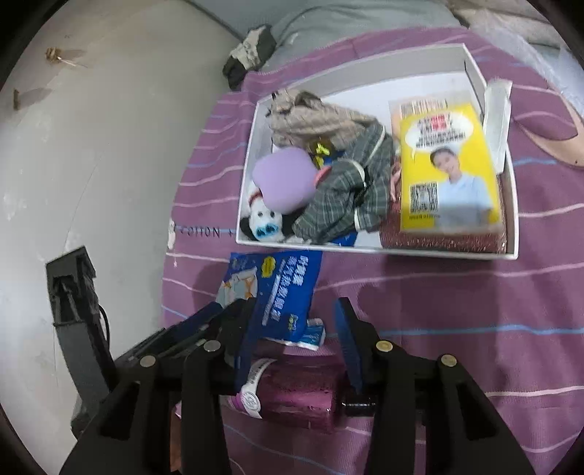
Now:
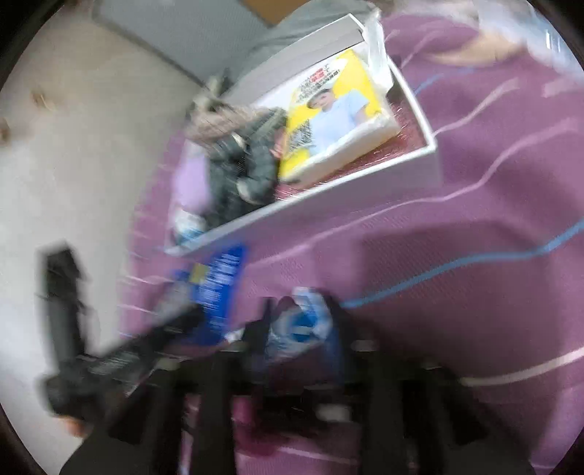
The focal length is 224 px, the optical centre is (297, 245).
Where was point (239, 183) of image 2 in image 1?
[356, 216]
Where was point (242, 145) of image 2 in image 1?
[363, 179]
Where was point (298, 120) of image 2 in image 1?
[421, 174]
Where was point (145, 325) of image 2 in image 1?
[198, 307]
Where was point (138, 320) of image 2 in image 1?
[190, 300]
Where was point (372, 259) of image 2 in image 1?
[453, 310]
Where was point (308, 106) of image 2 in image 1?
[432, 161]
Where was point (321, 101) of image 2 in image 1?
[446, 165]
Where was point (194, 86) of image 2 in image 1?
[229, 36]
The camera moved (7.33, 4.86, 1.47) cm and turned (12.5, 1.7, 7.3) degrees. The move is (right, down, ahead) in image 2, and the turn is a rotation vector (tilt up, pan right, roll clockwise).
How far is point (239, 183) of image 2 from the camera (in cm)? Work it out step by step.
Same point in image 1: (356, 216)
Lens distortion: small
Corrected for the turn = (356, 216) rotated by (-12.5, -1.7, -7.3) degrees = (348, 258)
Shift in x = 348 - 239 = 109 px
Pixels from centre = 348 - 297 = 51 px
Depth = (focal length × move right - pixels from centre × move ahead) / shift = (224 × 7.33 - 51 × 1.47) / 109 = (1641.92 - 74.97) / 109 = 1566.95 / 109 = 14.4 cm
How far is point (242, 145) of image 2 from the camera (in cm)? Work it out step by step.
Same point in image 1: (363, 179)
Lens distortion: too large to triangulate
Depth by eye ≈ 13.6 cm
